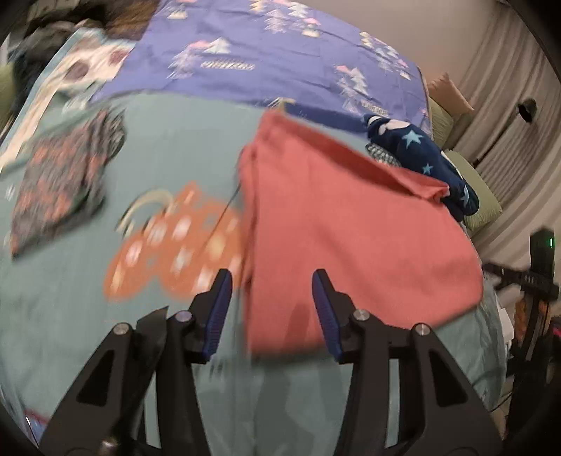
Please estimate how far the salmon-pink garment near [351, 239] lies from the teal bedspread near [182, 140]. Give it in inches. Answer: about 10.1 in
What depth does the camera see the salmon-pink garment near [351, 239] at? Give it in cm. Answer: about 19.0 cm
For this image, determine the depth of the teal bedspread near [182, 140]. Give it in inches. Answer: about 10.9 in
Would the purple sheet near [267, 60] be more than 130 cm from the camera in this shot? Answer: no
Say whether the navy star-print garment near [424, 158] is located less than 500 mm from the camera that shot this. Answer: yes
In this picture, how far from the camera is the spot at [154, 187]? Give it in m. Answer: about 0.229 m
